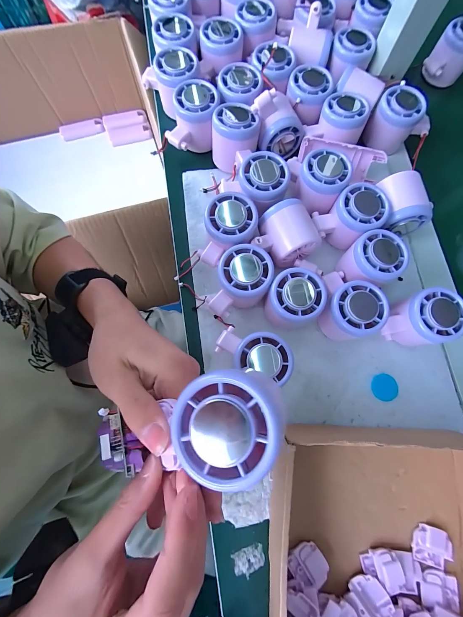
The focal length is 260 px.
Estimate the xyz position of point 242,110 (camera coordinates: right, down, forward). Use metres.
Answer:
(0.014, -0.231, 0.320)

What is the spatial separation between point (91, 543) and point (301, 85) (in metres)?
0.476

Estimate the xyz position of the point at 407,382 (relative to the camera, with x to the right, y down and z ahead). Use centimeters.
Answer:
(19.5, 8.3, 28.4)

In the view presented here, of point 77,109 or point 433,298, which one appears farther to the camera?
point 77,109

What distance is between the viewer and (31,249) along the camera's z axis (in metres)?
0.290

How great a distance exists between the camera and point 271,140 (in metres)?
0.328

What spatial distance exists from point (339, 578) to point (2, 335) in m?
0.375

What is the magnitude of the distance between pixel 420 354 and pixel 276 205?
229 mm

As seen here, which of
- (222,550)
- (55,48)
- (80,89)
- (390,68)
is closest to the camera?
(222,550)

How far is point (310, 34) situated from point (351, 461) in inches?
20.57

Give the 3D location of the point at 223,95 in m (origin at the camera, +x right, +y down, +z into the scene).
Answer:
(-0.008, -0.252, 0.325)

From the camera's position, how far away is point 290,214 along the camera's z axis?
0.905ft

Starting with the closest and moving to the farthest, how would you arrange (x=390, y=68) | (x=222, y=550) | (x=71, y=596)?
(x=71, y=596)
(x=222, y=550)
(x=390, y=68)

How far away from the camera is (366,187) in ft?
0.937

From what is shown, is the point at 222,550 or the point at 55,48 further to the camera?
the point at 55,48

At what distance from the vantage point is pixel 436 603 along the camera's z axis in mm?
230

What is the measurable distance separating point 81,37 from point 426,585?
998 mm

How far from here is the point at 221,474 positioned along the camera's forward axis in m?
0.121

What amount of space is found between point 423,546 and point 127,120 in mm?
961

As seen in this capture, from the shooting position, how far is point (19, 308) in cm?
24.1

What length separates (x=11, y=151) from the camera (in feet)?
2.268

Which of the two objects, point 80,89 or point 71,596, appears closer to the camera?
point 71,596

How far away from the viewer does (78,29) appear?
1.806 feet
